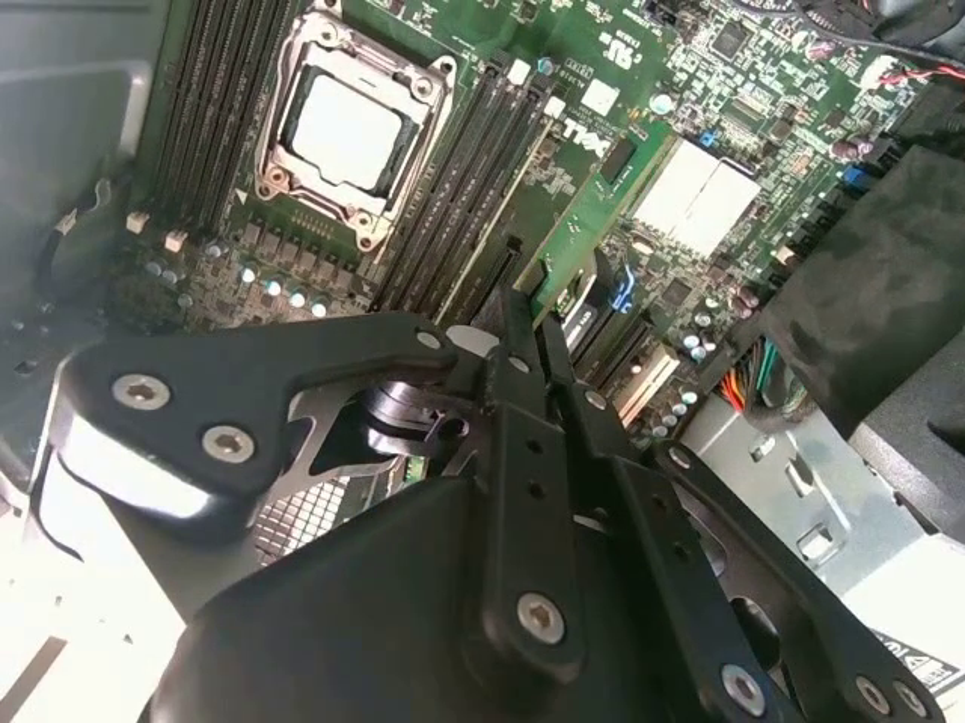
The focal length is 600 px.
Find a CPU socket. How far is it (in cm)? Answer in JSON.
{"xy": [356, 113], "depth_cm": 27.1}
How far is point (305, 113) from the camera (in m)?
0.273
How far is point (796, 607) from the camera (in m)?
0.094
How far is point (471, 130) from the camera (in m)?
0.276
